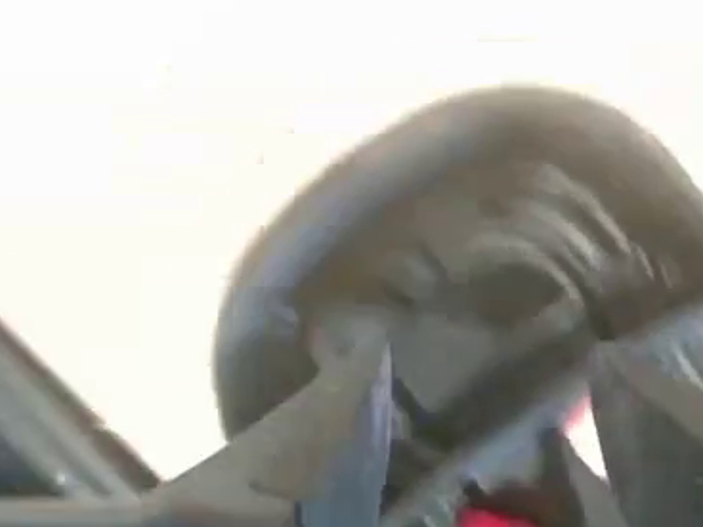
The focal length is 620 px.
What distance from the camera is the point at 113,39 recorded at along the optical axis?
0.717ft

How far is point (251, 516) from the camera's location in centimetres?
4.7

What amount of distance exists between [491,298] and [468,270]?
0.01m

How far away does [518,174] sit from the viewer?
6.90 inches

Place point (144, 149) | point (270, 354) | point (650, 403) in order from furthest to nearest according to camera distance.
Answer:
point (144, 149), point (270, 354), point (650, 403)

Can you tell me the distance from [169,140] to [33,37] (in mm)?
57

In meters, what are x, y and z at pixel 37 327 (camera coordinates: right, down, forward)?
(-0.110, 0.023, 0.238)

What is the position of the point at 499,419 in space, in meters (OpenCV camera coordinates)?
(0.043, 0.046, 0.178)

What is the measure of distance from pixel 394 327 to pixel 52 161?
13.4 centimetres

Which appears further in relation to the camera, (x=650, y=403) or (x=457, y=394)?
(x=457, y=394)

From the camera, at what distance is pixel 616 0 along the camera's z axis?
18.3 cm

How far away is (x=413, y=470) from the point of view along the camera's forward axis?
178mm

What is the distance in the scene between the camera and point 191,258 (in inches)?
8.78

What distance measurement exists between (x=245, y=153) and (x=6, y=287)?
0.327 feet

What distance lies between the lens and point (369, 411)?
0.08 meters

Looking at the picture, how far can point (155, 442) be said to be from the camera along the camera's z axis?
0.772ft

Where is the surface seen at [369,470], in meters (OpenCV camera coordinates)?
(0.003, 0.028, 0.083)

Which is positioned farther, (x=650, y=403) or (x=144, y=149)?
(x=144, y=149)

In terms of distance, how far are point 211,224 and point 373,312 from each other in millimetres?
71

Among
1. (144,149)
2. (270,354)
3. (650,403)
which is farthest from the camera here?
(144,149)

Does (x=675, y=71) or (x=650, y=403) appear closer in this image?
(x=650, y=403)

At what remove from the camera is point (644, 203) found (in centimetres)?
16.7

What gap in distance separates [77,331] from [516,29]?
0.18 metres
